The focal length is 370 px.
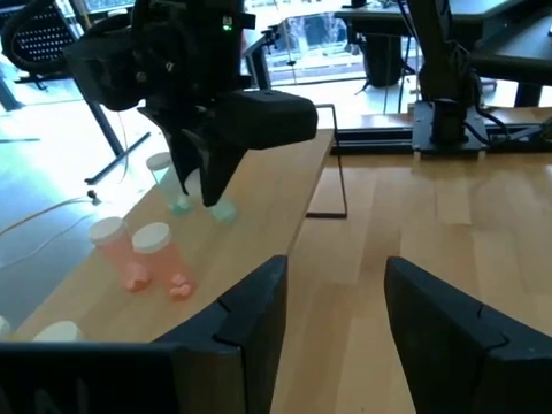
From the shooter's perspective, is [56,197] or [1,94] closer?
[56,197]

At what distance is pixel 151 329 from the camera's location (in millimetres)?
289

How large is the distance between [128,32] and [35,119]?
5.01 m

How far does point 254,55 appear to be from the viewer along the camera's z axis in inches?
89.64

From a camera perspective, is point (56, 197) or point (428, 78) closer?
point (428, 78)

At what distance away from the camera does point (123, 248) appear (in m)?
0.31

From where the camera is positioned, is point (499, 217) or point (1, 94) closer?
point (499, 217)

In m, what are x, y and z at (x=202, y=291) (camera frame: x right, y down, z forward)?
(-0.059, 0.070, 0.312)

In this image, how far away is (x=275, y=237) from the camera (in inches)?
13.65

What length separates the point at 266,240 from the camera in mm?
347

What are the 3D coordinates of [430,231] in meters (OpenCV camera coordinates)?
(0.217, 0.035, 0.505)

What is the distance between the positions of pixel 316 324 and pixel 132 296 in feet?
0.68

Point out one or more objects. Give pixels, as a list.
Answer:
- green medicine bottle [221,212]

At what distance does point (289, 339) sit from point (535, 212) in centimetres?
38.0

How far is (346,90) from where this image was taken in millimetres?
3341

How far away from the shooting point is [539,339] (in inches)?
2.29

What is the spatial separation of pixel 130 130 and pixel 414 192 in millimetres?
3391

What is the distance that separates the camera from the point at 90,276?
14.09 inches
